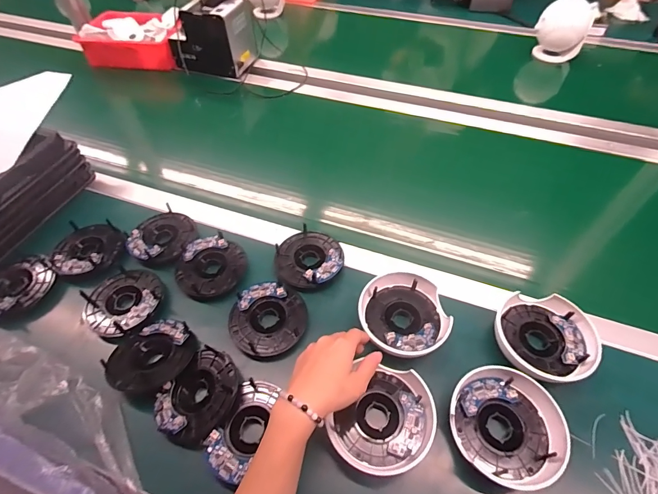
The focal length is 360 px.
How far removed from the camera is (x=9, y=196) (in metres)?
0.542

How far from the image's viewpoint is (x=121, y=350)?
1.514ft

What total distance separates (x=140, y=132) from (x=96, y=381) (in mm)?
1039

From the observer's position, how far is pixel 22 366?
41.2cm

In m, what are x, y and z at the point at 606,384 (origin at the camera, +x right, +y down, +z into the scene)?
(0.332, 0.165, 0.429)

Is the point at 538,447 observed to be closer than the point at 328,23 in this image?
Yes

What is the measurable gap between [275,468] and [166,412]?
16.9 centimetres

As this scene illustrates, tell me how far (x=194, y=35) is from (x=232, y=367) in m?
0.822

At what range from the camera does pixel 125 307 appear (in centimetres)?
50.6

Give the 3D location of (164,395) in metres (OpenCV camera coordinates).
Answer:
(-0.193, 0.174, 0.422)

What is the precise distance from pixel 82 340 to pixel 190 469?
220 mm

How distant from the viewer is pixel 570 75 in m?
1.366

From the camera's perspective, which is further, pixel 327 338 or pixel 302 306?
pixel 302 306

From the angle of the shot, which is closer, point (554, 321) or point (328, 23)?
point (554, 321)

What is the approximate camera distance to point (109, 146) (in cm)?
80.9

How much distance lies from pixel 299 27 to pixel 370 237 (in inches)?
50.74

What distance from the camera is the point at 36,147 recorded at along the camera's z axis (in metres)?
0.602

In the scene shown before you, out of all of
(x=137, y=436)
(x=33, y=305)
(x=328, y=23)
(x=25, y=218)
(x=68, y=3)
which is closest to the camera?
(x=137, y=436)

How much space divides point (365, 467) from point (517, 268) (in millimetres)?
365

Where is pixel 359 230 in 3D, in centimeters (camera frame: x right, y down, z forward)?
(5.2, -2.7, 60.0)

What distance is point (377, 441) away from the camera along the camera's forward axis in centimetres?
39.3

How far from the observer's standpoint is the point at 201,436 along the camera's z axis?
1.278ft

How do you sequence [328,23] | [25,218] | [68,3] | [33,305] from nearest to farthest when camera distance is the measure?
[33,305]
[25,218]
[68,3]
[328,23]
